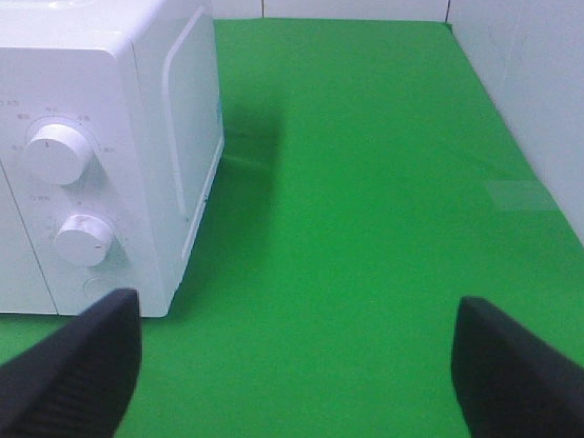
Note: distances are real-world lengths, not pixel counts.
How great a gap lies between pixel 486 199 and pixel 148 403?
16.02 inches

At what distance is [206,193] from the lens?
1.836 feet

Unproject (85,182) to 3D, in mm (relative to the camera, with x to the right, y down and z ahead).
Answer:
(-139, -25, 361)

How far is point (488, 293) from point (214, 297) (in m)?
0.25

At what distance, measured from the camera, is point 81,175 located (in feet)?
1.17

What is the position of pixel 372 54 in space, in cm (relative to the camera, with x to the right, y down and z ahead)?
(14.1, -28.9, 90.8)

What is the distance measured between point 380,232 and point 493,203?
0.464 feet

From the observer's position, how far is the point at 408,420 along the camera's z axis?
1.282 feet

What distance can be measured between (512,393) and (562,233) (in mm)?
511

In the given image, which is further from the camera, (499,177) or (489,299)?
(499,177)

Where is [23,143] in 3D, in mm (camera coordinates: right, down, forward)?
(-172, -49, 344)

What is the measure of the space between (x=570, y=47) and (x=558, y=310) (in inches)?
11.33

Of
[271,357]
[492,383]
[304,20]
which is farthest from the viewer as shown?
[304,20]

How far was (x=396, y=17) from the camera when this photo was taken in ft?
3.36

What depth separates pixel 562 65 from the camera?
0.58 meters

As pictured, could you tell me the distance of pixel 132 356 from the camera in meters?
0.11

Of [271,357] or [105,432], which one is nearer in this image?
[105,432]

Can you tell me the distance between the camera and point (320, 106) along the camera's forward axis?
76.0 cm

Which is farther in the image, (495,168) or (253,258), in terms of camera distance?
(495,168)

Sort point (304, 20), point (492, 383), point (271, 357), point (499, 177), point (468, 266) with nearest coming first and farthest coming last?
1. point (492, 383)
2. point (271, 357)
3. point (468, 266)
4. point (499, 177)
5. point (304, 20)

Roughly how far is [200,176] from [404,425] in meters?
0.30

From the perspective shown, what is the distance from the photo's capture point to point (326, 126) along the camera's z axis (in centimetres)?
71.5

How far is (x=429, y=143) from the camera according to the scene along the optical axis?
681 mm
